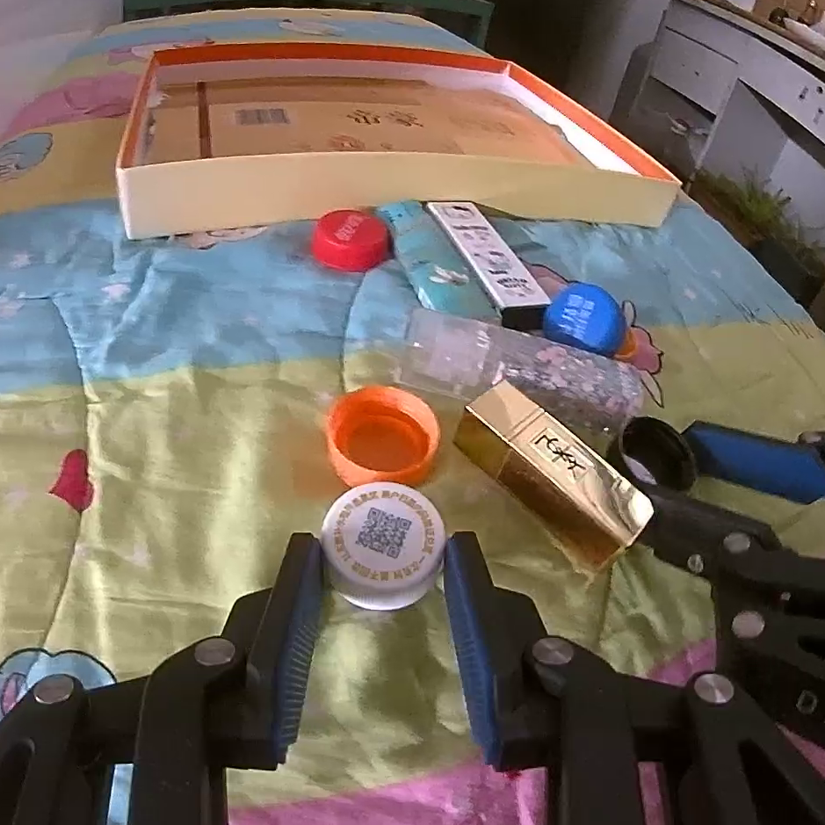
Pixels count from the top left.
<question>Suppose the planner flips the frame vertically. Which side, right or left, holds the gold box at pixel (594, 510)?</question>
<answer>right</answer>
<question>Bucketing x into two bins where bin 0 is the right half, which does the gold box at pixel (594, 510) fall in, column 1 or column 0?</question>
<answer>column 0</answer>
